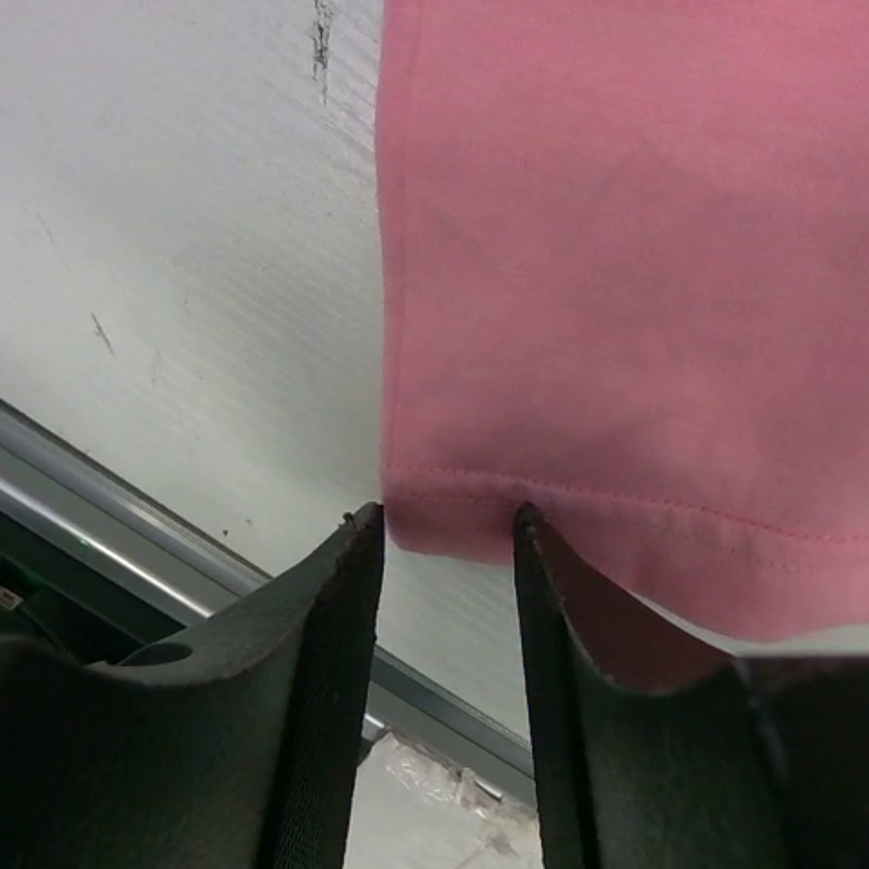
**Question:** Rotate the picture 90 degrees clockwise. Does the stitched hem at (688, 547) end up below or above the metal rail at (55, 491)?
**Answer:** below

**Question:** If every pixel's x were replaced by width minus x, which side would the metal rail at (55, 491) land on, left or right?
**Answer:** right

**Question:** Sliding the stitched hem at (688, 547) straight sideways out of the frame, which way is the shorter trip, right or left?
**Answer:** right

